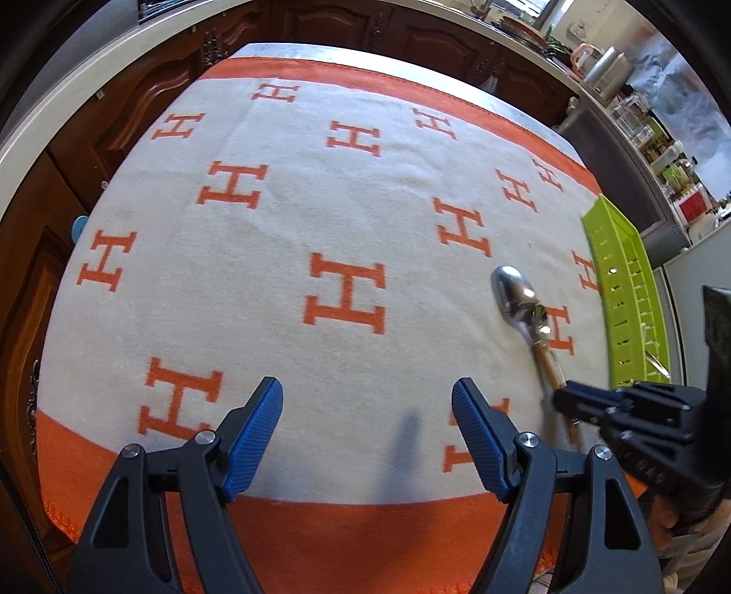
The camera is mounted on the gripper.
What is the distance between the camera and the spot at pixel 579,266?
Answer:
235 mm.
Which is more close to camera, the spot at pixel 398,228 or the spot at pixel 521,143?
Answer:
The spot at pixel 398,228.
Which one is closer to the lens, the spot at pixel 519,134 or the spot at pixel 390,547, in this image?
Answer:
The spot at pixel 390,547.
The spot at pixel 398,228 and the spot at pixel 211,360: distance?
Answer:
144 mm.
